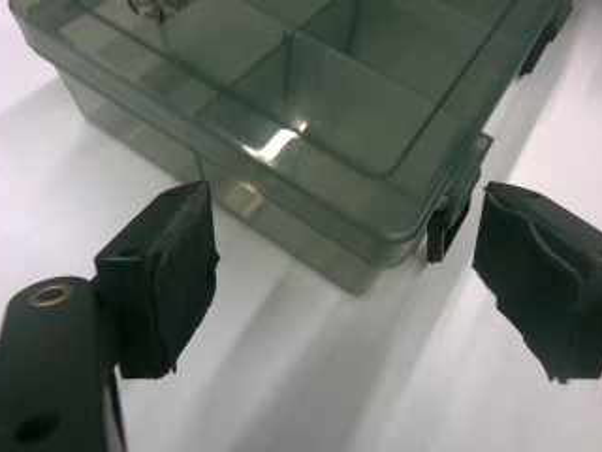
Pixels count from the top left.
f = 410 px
[request] Give me the range from the camera to the latch at (x=443, y=228). Tell me briefly.
[reply] The depth of the latch at (x=443, y=228) is 121 mm.
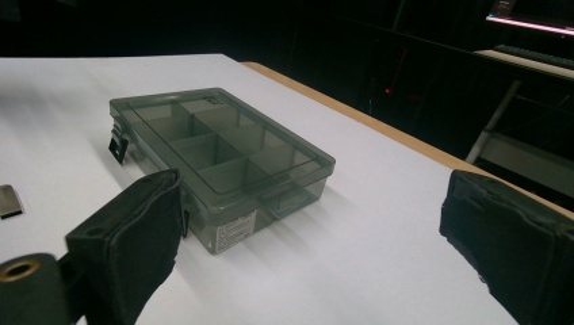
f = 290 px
[request] Give me the range from the camera to the box at (x=224, y=153). Tell me briefly.
[reply] The depth of the box at (x=224, y=153) is 285 mm.
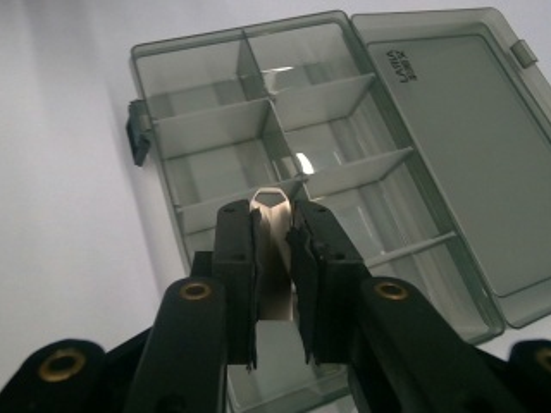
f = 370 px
[request] Give me the range from the camera to the lid at (x=479, y=155). Tell me briefly.
[reply] The depth of the lid at (x=479, y=155) is 258 mm.
